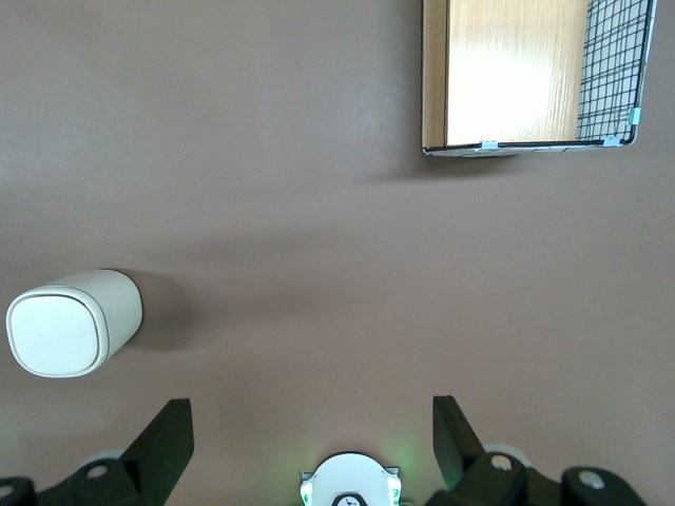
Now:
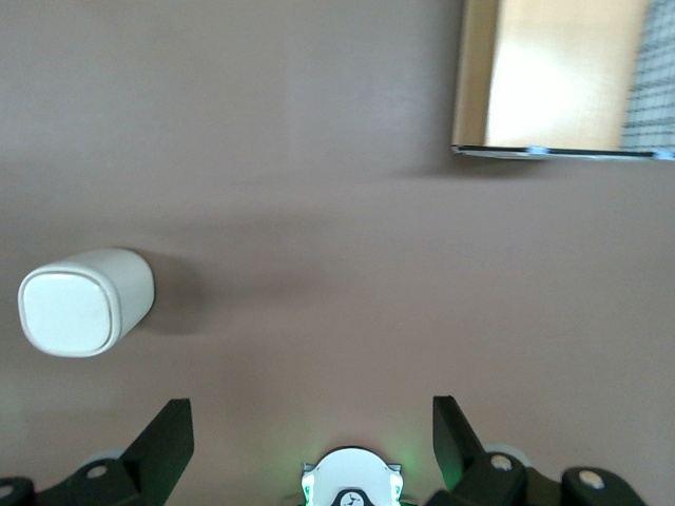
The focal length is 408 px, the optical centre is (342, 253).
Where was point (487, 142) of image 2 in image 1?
[448, 142]
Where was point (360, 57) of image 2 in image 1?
[326, 69]
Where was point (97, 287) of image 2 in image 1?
[83, 307]
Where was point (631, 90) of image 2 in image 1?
[582, 83]
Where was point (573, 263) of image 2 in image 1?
[550, 254]
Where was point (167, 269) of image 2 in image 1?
[153, 287]
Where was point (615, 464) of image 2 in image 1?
[611, 452]
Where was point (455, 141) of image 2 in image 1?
[424, 144]
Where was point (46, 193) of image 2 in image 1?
[32, 220]
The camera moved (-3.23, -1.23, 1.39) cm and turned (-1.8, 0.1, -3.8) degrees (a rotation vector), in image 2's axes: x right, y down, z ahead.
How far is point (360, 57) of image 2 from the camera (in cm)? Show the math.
In image 1: (326, 69)
Lens distortion: small
With the camera's turn undone = (326, 69) rotated by (1.8, -0.1, 3.8) degrees = (338, 53)
Shift in x = 338 - 360 = -22 px
Pixels from centre = 338 - 342 = -4 px
Depth = (focal length * move right - pixels from centre * move ahead) / shift = (408 * (-3.23) - (-4) * 1.39) / (-22) = (-1317.84 - (-5.56)) / (-22) = -1312.28 / (-22) = 59.6 cm
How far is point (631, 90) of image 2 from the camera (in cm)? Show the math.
In image 1: (582, 83)
Lens distortion: small
With the camera's turn undone = (582, 83) rotated by (1.8, -0.1, 3.8) degrees = (595, 85)
Shift in x = 595 - 631 = -36 px
Pixels from centre = 595 - 342 = 253 px
Depth = (focal length * move right - pixels from centre * move ahead) / shift = (408 * (-3.23) - 253 * 1.39) / (-36) = (-1317.84 - 351.67) / (-36) = -1669.51 / (-36) = 46.4 cm
